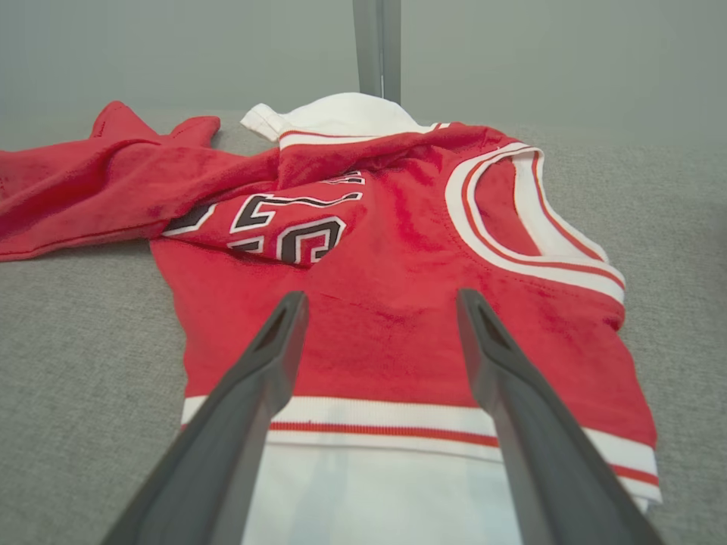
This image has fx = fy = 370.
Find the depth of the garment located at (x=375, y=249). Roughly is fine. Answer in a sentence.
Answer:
The garment located at (x=375, y=249) sits 19 cm from the camera.
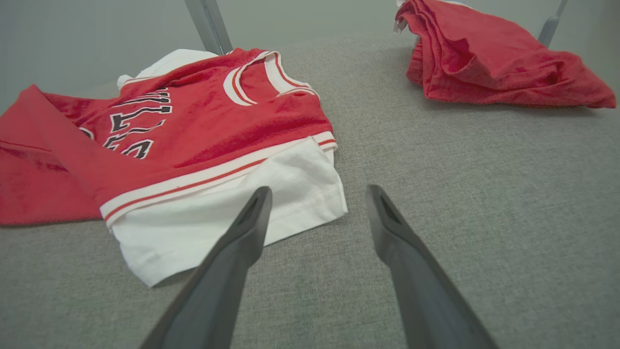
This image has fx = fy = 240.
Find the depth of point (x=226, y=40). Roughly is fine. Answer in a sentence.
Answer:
Point (x=226, y=40) sits 67 cm from the camera.
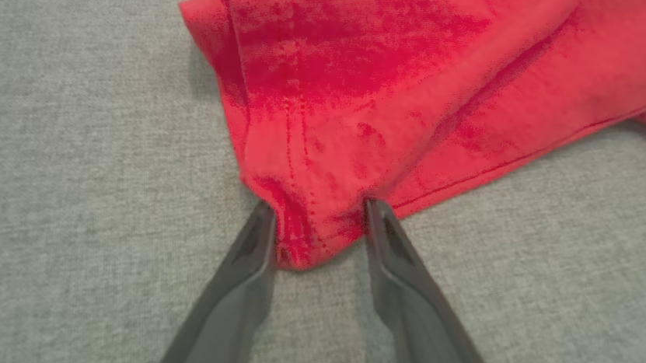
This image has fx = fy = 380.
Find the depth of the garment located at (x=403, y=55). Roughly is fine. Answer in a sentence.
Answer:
The garment located at (x=403, y=55) sits 12 cm from the camera.
